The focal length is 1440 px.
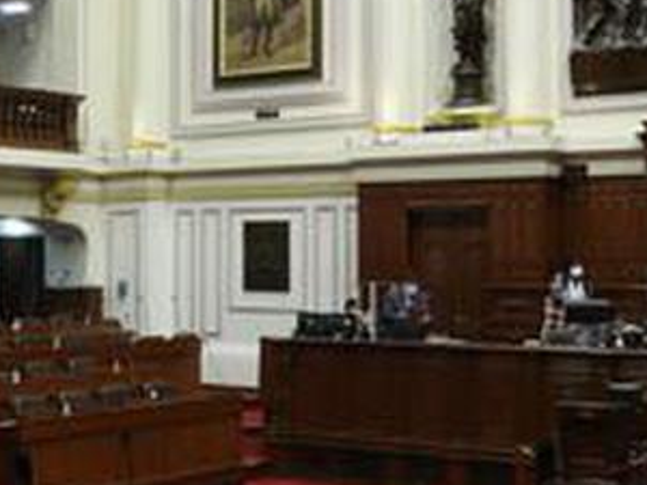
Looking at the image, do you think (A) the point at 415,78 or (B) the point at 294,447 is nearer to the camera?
(B) the point at 294,447

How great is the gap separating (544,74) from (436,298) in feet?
8.30

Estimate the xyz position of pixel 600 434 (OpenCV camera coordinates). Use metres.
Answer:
(1.85, 1.30, 10.10)

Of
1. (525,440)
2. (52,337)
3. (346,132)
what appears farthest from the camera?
(346,132)

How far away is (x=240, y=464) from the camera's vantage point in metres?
10.9

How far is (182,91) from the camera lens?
1748cm

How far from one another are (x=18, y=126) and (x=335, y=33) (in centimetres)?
380

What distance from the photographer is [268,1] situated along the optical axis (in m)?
16.8

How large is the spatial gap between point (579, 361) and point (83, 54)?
8661mm

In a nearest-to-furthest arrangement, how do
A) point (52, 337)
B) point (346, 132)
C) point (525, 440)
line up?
point (525, 440)
point (52, 337)
point (346, 132)

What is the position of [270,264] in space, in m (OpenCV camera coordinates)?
(-0.62, 0.25, 16.75)

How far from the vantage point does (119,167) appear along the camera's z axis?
17.4m

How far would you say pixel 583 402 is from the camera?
34.2 feet

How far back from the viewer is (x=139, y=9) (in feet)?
57.5

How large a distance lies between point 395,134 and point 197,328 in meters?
3.50

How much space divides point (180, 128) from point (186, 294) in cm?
203

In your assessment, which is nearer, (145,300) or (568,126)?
(568,126)

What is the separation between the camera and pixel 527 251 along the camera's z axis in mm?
14575

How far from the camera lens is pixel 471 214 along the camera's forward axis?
49.3 feet

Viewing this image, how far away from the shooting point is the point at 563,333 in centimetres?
1171

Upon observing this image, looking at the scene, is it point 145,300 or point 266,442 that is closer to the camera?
point 266,442

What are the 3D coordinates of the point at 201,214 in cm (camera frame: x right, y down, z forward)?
(-146, -34, 1722)

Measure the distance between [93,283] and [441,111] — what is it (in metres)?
4.98
